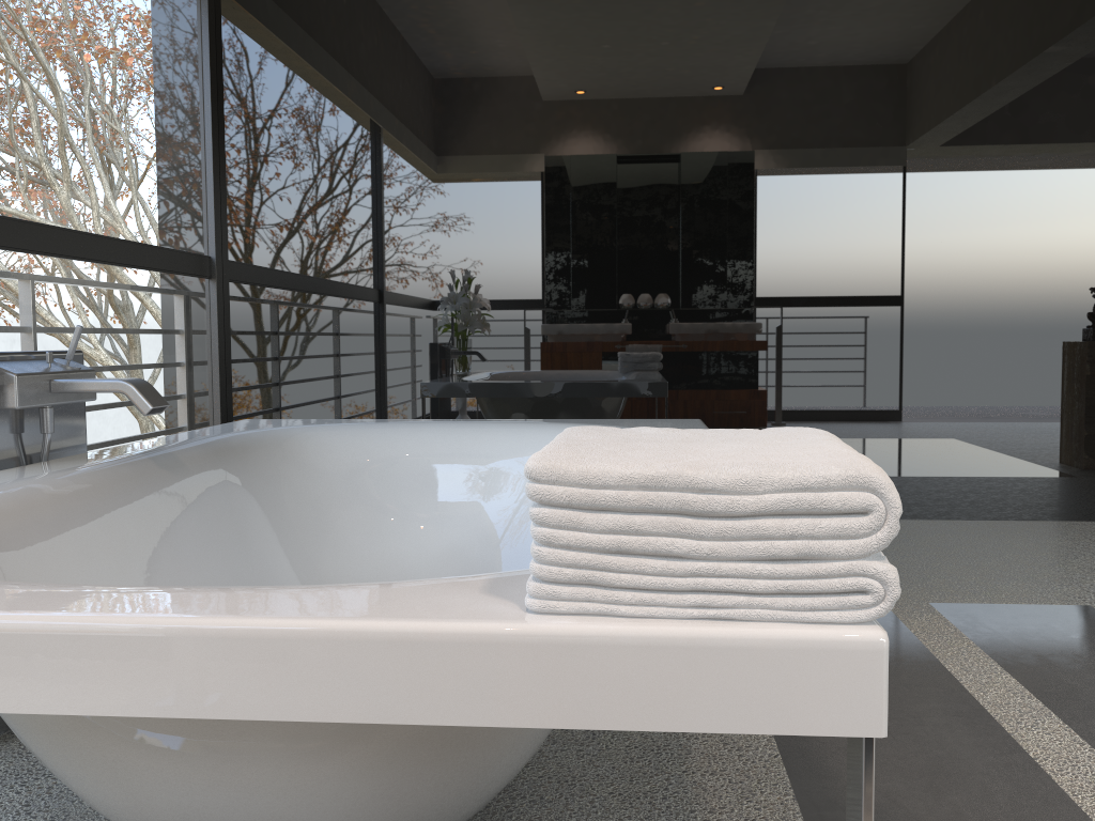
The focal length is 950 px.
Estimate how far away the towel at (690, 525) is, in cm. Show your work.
Opposite edges: (530, 518), (899, 527)
Actual size: about 35.7 cm
Apparent size = sqrt((899 - 530)^2 + (527 - 518)^2) = 369 px
Depth = focal length * actual size / apparent size = 950 * 35.7 / 369 = 91.9 cm
